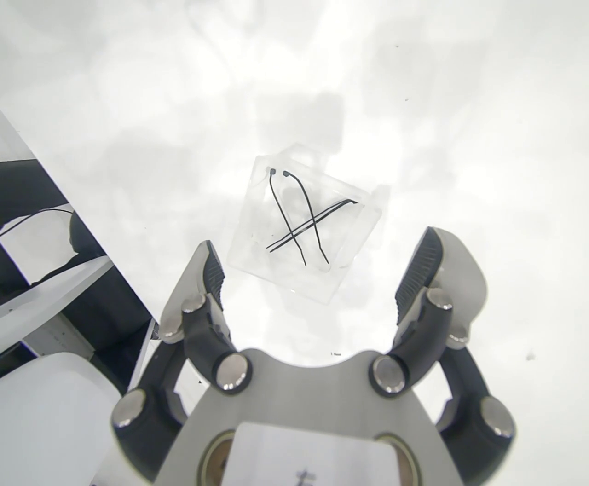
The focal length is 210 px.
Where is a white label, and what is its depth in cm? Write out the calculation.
Position in the image: (267, 454)
Edge pixels: (229, 454), (395, 454)
Size in pixels = 395 − 229 = 166 px
True size ≈ 3.5 cm
Depth = focal length × true size / size in pixels = 210 × 3.5 / 166 = 4.4 cm
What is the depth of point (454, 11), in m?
0.131
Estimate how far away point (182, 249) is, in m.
0.217
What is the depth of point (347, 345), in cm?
24.4
